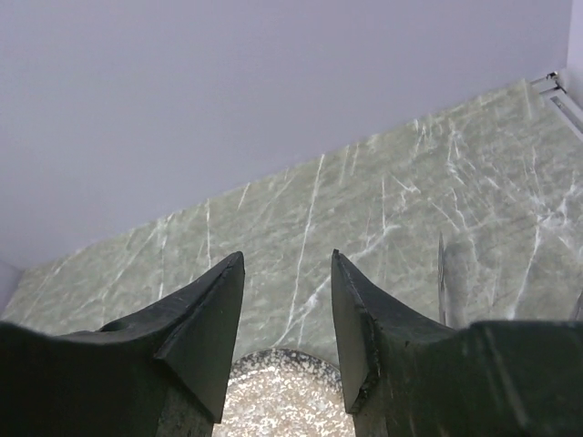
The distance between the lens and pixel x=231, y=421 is 404 millimeters.
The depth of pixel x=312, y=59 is 504 millimeters.
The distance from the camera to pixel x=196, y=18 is 456 millimeters.
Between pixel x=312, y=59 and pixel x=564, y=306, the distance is 420 millimeters.
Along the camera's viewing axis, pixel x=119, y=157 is 621 millimeters out.
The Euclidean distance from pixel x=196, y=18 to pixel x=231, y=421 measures 493 millimeters.
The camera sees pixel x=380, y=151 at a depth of 571 millimeters.
